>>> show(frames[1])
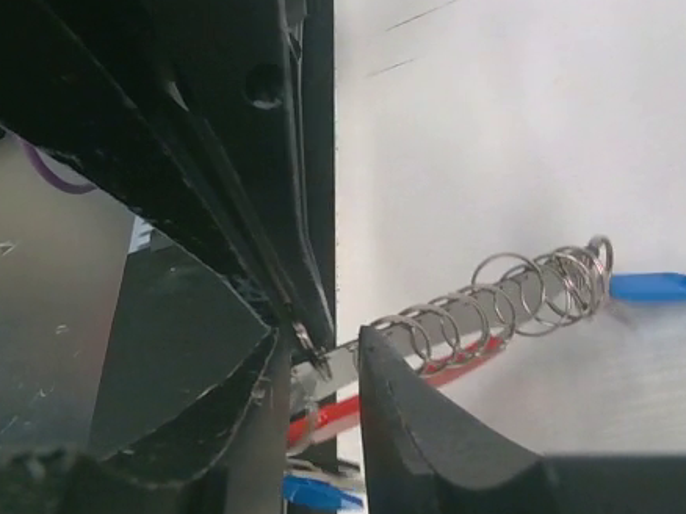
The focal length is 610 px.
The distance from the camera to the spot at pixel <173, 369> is 0.360 m.
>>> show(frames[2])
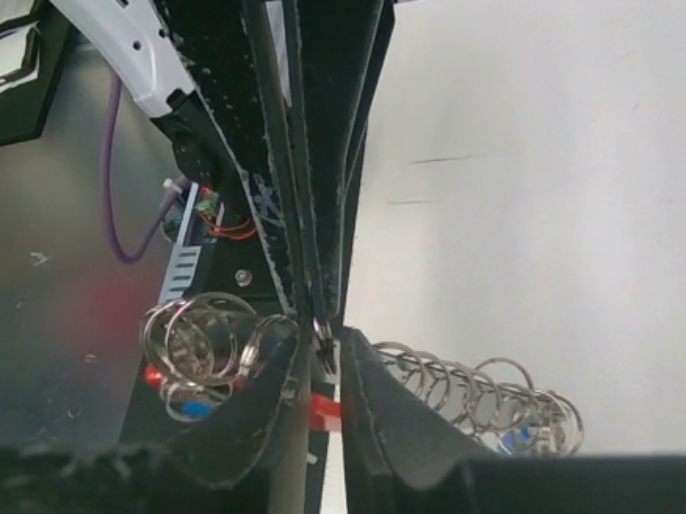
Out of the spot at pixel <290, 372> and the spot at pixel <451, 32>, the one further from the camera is the spot at pixel <451, 32>.
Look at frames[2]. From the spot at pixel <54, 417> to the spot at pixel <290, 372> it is 0.446 m.
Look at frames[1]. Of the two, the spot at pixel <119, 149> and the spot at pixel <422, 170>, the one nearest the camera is the spot at pixel <119, 149>.
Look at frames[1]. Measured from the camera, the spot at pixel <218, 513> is 0.061 m away.
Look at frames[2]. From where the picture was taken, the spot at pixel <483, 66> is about 0.549 m away.
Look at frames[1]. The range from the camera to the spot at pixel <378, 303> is 0.322 m.
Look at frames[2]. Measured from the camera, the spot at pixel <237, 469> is 0.069 m away.
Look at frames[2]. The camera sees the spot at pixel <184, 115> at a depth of 0.404 m.
